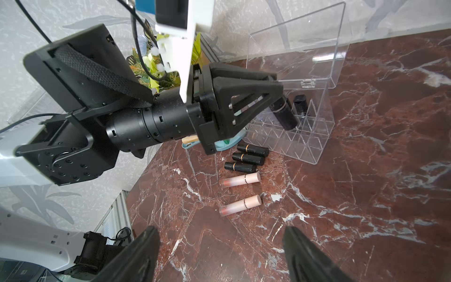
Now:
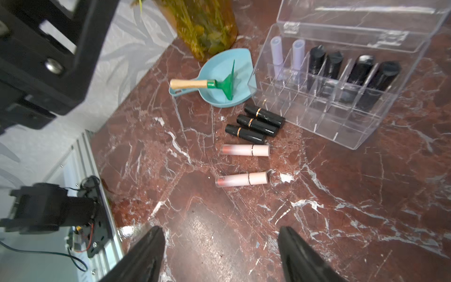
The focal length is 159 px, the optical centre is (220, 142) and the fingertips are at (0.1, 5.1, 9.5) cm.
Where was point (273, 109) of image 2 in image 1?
[258, 143]
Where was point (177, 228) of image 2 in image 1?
[192, 262]
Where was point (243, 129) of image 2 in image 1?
[237, 163]
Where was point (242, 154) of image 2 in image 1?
[239, 184]
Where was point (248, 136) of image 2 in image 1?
[242, 168]
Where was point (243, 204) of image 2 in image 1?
[244, 227]
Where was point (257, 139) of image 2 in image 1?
[248, 169]
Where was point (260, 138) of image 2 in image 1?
[250, 168]
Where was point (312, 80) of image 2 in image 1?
[278, 116]
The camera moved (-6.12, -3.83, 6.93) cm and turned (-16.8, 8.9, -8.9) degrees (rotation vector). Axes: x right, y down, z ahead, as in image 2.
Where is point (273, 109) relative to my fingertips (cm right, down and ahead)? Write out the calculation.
In image 1: (258, 143)
Lens distortion: small
With the camera's turn undone = (258, 143) rotated by (16.8, -8.9, 8.9) degrees = (237, 100)
Disparity in x = 237 - 273 = -36 px
Pixels from centre = 237 - 220 = 17 px
Depth = (focal length · move right - pixels from centre · move ahead) / disparity = (159 · (-6.12) - 17 · 6.93) / (-36) = (-973.08 - 117.81) / (-36) = -1090.89 / (-36) = 30.3 cm
Right of the camera ≈ 10.2 cm
Down from the camera ≈ -5.7 cm
Offset = (right, down, depth) - fingertips = (10.2, -5.7, 30.3) - (0.1, 5.1, 9.5) = (10.1, -10.8, 20.8) cm
Would the fingertips close on that exact spot? no
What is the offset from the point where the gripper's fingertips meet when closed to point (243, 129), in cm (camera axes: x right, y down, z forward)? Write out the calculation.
In image 1: (237, 163)
Lens distortion: small
With the camera's turn undone = (237, 163) rotated by (16.8, -8.9, 8.9) degrees = (212, 117)
Disparity in x = 212 - 243 = -31 px
Pixels from centre = 212 - 220 = -8 px
Depth = (focal length · move right - pixels from centre · move ahead) / disparity = (159 · (-6.12) - (-8) · 6.93) / (-31) = (-973.08 - (-55.44)) / (-31) = -917.64 / (-31) = 29.6 cm
Right of the camera ≈ 4.3 cm
Down from the camera ≈ -2.2 cm
Offset = (right, down, depth) - fingertips = (4.3, -2.2, 29.6) - (0.1, 5.1, 9.5) = (4.2, -7.3, 20.1) cm
Would the fingertips close on that exact spot? no
